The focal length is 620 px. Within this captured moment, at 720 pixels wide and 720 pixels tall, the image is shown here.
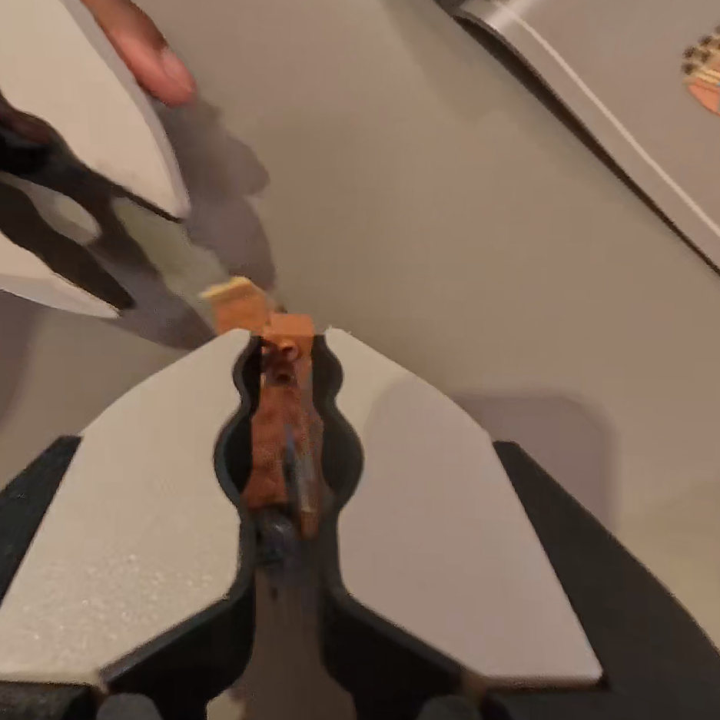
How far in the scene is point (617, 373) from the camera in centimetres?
17.4

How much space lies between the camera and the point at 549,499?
0.088 metres

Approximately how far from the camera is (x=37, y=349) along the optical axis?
0.239m

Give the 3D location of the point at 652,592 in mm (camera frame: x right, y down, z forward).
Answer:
(34, 28, 77)

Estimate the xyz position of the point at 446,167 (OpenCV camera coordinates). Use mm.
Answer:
(26, -62, 208)

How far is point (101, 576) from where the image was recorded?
0.069 meters

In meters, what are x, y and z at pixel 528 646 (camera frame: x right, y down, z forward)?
(0.018, 0.031, 0.068)

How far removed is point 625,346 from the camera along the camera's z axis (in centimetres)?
17.5

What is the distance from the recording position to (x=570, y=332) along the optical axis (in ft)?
0.592

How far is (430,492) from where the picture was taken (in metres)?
0.087

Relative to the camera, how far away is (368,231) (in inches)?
8.24

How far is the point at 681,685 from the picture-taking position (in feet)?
0.217
